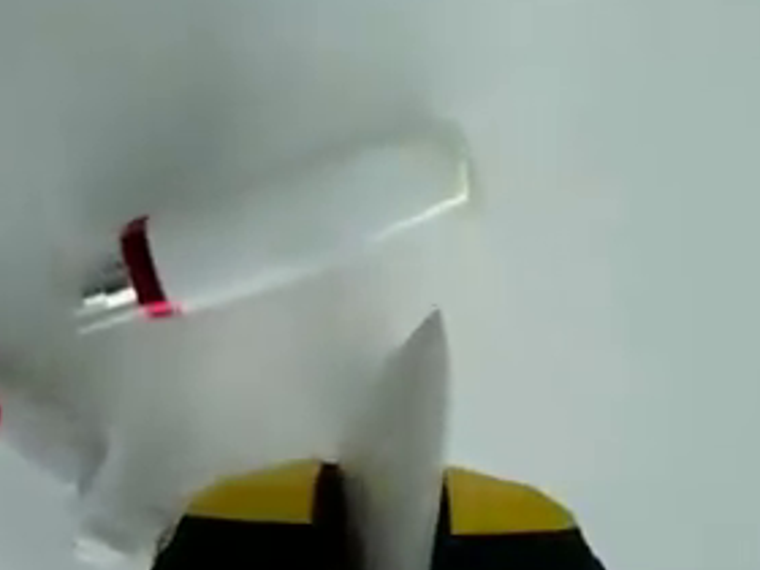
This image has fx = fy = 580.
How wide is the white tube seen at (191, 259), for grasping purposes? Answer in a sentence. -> Measured across, the white tube seen at (191, 259) comes to 3.7 centimeters.
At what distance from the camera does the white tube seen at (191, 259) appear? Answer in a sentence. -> The camera is separated from the white tube seen at (191, 259) by 19.2 centimeters.
